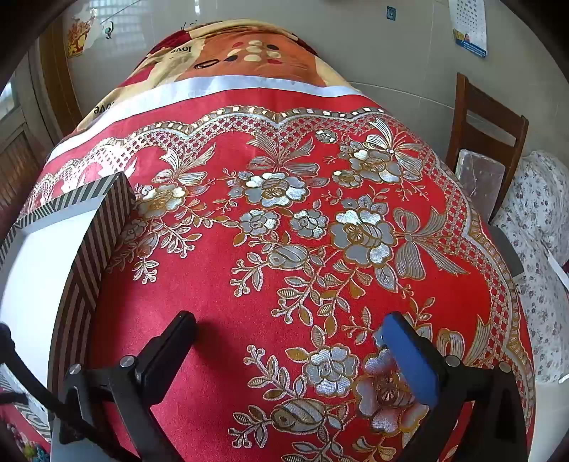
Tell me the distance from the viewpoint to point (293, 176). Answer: That's 186 millimetres.
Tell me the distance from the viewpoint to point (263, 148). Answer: That's 207 millimetres.
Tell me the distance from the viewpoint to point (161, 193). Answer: That's 183 millimetres.
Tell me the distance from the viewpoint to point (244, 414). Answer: That's 85 millimetres.
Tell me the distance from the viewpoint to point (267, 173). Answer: That's 189 millimetres.
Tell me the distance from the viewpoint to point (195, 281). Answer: That's 129 millimetres.
